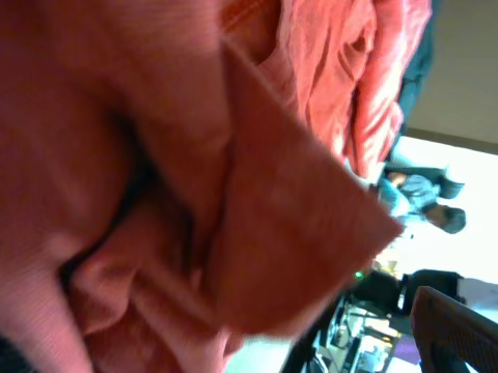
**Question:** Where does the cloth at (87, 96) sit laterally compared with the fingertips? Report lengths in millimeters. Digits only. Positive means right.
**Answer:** -30

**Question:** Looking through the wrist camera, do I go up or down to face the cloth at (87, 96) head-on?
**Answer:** up

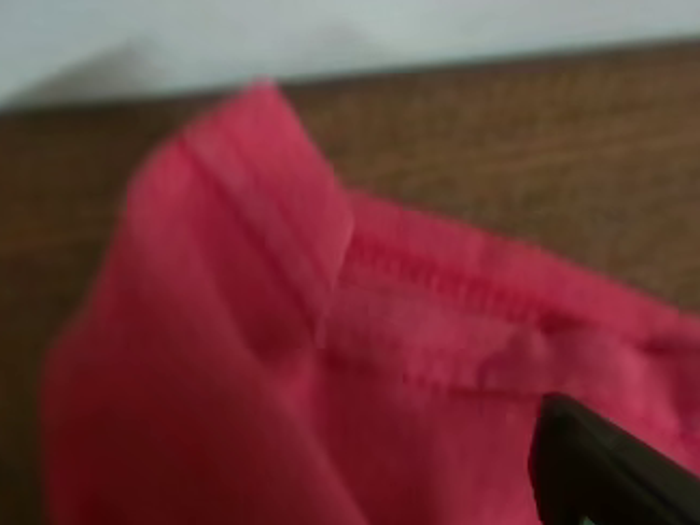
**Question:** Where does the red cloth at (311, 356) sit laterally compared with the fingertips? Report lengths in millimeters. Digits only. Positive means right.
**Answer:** 9

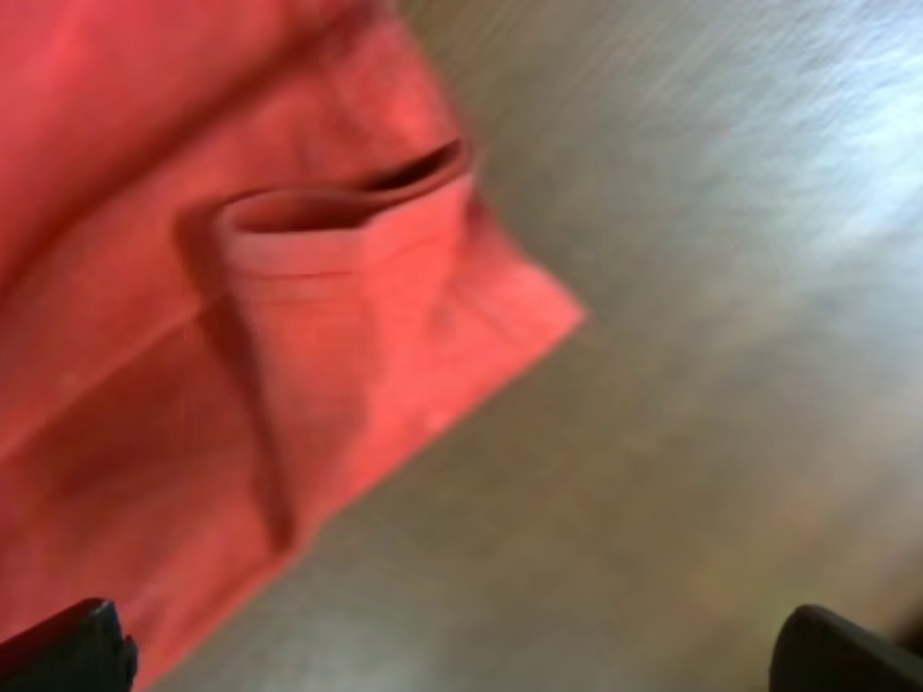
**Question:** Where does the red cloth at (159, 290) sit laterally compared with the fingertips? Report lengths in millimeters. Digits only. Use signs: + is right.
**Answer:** -55

